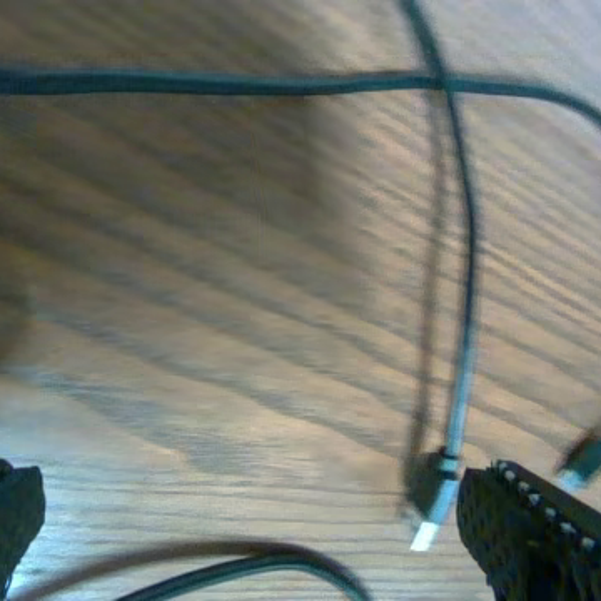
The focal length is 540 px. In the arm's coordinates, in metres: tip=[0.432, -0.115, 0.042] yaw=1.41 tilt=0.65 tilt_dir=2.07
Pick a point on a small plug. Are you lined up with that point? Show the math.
Small plug: pixel (434, 473)
Going straight down, the gripper lands at: (149, 420)
Gap right in the image ≈ 0.107 m
Gap up in the image ≈ -0.035 m
Image right, in the arm's axes = (cos(yaw), sin(yaw)) = (cos(1.41), sin(1.41)) = (0.160, 0.987)
Image up, in the arm's axes = (-sin(yaw), cos(yaw)) = (-0.987, 0.160)
Move = gap right * image right + gap up * image up = 0.107 * (0.160, 0.987) + (-0.035) * (-0.987, 0.160) = (0.052, 0.100) m
Goal = tip + move = (0.432, -0.115) + (0.052, 0.100) = (0.484, -0.015) m
Length of the move = sqrt(0.052^2 + 0.100^2) = 0.113 m
Lined up (within 0.02 m)? 0.113 >= 0.02, so no
